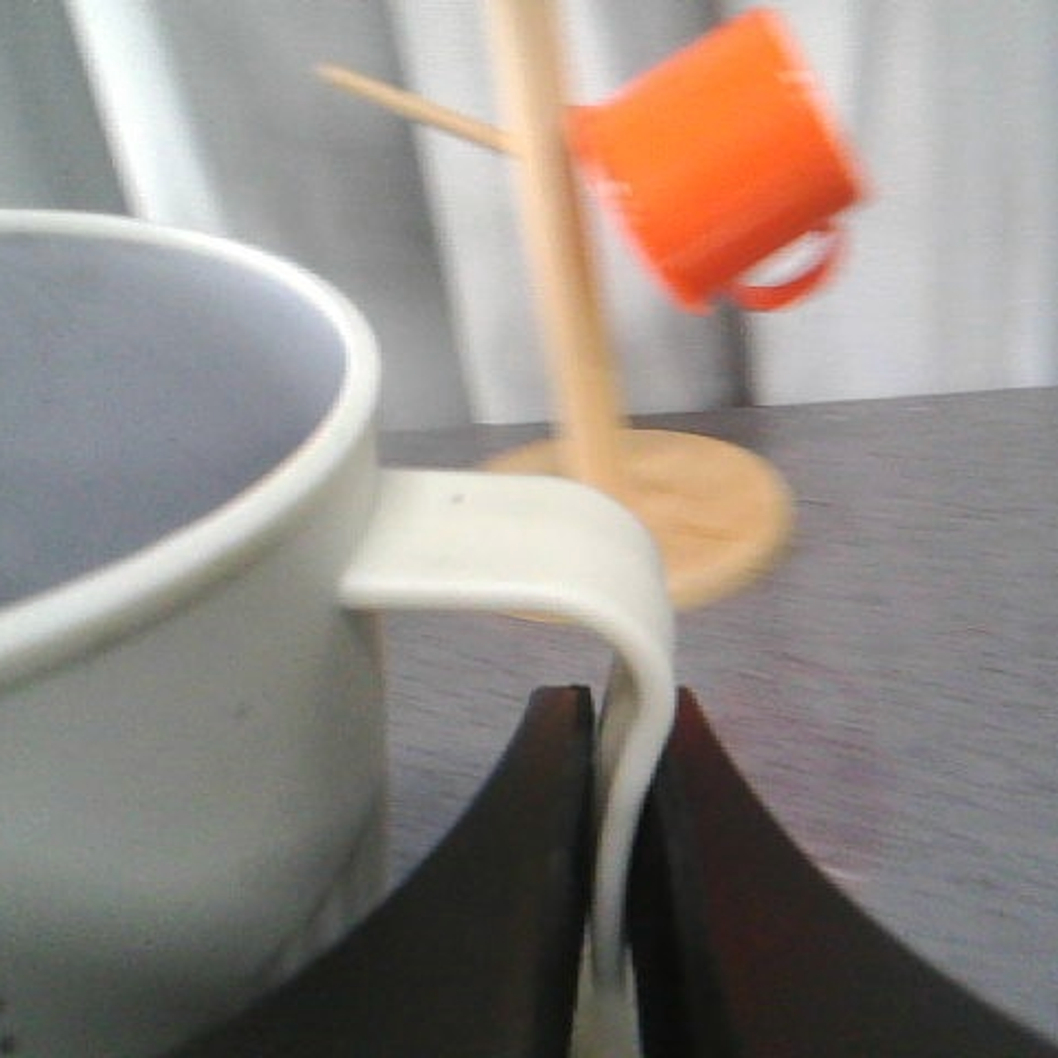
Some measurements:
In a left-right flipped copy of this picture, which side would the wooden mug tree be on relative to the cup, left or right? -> Left.
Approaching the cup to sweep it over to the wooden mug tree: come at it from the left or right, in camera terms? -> Left.
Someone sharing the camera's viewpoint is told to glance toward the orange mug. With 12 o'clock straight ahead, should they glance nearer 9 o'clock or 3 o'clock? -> 3 o'clock.
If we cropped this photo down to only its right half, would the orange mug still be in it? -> Yes.
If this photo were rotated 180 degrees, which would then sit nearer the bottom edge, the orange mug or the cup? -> The orange mug.
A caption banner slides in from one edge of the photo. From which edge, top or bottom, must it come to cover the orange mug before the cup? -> Top.
